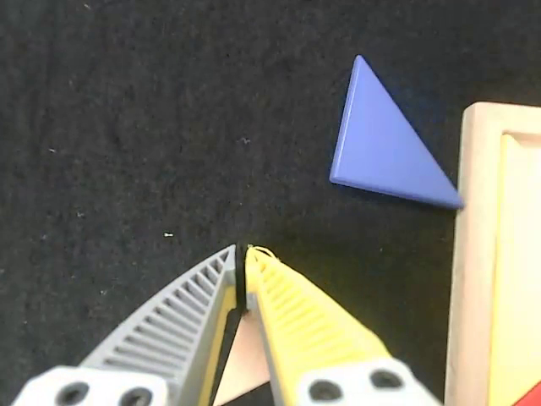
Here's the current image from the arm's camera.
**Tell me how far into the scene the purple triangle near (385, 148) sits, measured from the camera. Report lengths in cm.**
Approximately 14 centimeters

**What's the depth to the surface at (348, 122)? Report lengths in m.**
Approximately 0.14 meters

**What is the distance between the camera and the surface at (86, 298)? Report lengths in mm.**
Approximately 141 millimeters

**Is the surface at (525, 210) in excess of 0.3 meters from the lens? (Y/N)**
N

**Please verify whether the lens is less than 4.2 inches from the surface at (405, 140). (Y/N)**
N

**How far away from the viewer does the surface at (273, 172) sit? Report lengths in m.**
Approximately 0.14 meters

